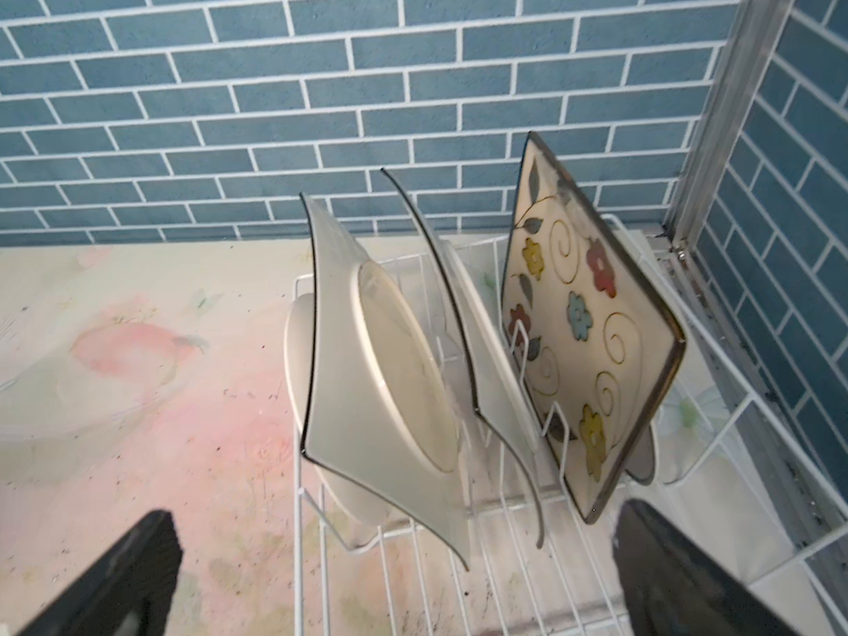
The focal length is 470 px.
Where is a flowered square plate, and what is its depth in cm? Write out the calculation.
Location: (602, 349)
Endpoints: (522, 157), (637, 441)
Span in the image = √((637 - 522)² + (441 - 157)²) = 306 px
Actual span ≈ 21.8 cm
Depth = focal length × actual span / span in the image = 470 × 21.8 / 306 = 33.5 cm
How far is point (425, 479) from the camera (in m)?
0.292
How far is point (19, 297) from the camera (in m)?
0.667
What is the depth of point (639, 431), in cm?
27.0
